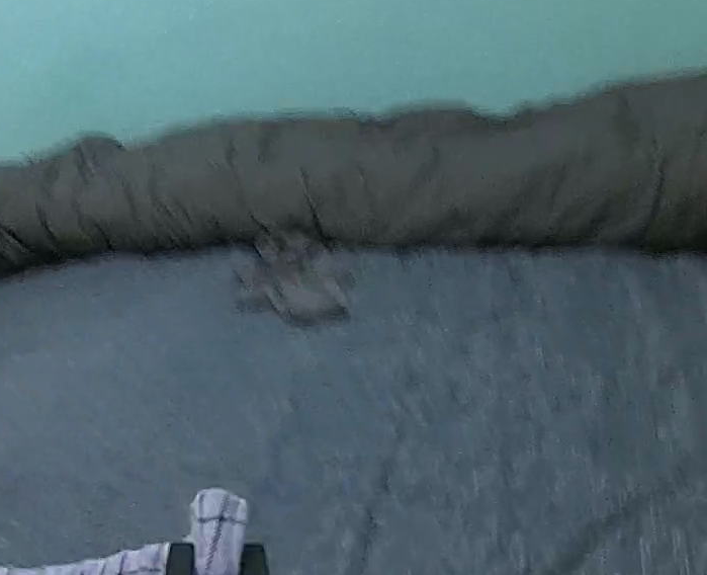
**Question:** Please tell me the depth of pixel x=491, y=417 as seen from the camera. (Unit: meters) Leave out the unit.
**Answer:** 0.588

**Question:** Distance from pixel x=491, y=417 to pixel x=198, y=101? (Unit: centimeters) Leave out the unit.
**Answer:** 96.6

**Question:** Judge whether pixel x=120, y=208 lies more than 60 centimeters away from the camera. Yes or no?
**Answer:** Yes

